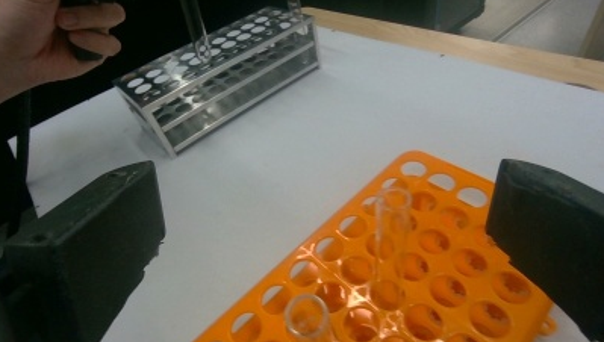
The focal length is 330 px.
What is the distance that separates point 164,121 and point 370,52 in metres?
0.302

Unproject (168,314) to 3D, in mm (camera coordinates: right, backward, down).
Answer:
(-101, -247, 109)

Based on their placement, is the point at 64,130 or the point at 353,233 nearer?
the point at 353,233

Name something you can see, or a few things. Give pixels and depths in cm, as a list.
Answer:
- metal rack [223, 64]: 37.2 cm
- orange rack [403, 288]: 17.9 cm

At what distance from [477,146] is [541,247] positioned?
271 mm

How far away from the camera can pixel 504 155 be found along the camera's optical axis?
29.9 cm

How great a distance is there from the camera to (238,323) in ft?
0.627

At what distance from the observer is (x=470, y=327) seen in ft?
0.528

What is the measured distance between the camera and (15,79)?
301 millimetres

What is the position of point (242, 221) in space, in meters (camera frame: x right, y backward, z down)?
(-0.054, -0.299, 0.046)

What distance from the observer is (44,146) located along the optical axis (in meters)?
0.454

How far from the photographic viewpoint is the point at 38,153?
443 mm

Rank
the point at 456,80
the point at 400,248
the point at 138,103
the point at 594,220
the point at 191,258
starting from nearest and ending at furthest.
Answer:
the point at 594,220
the point at 400,248
the point at 191,258
the point at 138,103
the point at 456,80

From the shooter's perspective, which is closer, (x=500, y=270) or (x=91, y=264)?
(x=91, y=264)

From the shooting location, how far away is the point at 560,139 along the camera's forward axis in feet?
0.982

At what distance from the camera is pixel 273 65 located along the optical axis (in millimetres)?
417

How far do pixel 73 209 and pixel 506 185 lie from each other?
0.093 metres

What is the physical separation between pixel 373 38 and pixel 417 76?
0.179 meters
